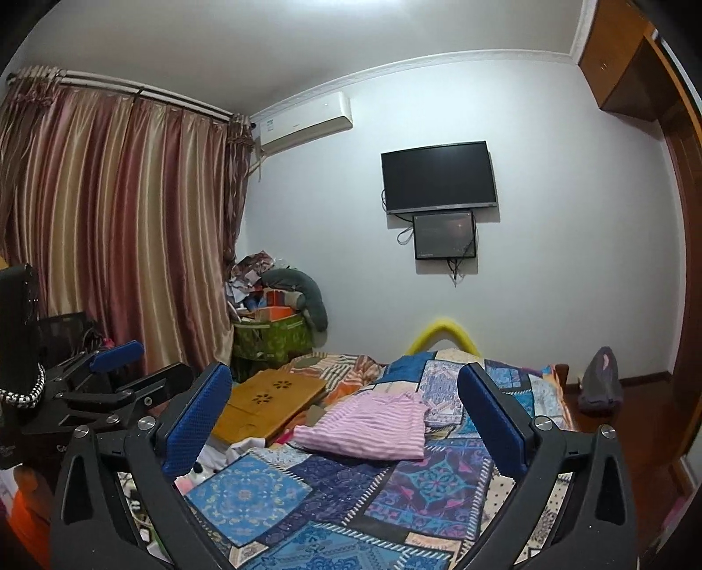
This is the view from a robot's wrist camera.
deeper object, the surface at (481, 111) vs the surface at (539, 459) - the surface at (481, 111)
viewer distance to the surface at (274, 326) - 1.8 m
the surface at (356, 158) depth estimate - 1.8 m
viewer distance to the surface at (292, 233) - 2.2 m
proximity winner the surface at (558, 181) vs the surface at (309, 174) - the surface at (558, 181)
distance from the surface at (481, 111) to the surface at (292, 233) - 1.8 m
